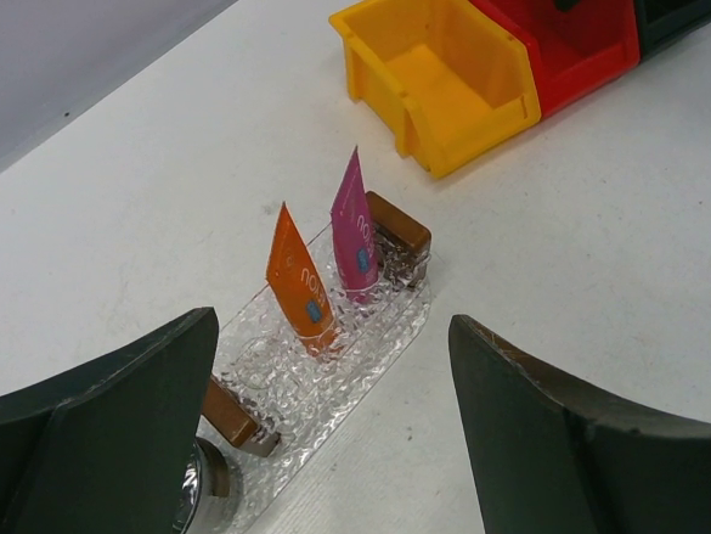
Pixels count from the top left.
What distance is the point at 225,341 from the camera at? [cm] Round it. It's roughly 37 cm from the lens.
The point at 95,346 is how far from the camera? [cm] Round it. 40 cm.
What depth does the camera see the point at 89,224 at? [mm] Maybe 456 mm.
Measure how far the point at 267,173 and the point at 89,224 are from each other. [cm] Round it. ~18 cm
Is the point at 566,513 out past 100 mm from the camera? Nope.
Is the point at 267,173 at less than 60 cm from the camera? Yep.
